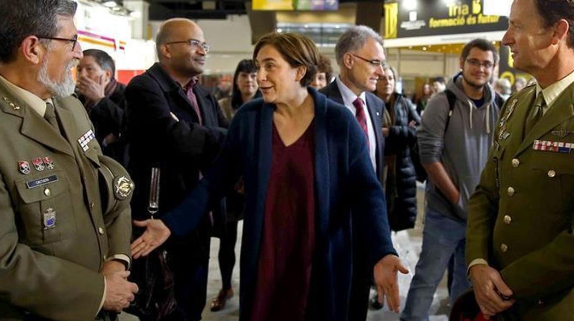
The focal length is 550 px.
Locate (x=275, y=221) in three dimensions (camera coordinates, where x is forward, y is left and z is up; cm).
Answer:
(204, 4, -22)

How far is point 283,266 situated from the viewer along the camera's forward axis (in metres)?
2.04

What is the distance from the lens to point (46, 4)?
154 cm

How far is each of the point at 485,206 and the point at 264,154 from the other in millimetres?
796

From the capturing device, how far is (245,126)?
2.12 metres

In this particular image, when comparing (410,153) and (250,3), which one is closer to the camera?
(410,153)

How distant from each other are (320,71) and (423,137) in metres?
1.32

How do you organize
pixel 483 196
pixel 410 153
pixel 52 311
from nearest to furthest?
pixel 52 311 → pixel 483 196 → pixel 410 153

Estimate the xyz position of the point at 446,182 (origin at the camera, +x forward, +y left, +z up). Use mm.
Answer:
(3000, -866, -120)

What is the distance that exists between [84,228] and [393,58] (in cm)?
1915

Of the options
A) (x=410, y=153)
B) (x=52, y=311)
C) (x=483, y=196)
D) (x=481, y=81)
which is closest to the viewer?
(x=52, y=311)

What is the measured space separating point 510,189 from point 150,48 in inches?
462

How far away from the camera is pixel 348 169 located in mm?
2052

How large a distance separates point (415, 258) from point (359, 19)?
45.7 feet

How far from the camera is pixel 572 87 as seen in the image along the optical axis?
162cm

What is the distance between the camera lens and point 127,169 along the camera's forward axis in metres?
2.85

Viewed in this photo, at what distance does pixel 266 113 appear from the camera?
209 centimetres

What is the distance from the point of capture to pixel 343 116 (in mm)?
2082

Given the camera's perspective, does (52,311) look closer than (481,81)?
Yes

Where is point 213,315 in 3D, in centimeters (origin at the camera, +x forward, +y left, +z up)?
(391, 52, -110)

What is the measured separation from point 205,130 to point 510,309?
1.48m

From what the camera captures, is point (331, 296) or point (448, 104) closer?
point (331, 296)

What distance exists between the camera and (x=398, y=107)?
13.1ft
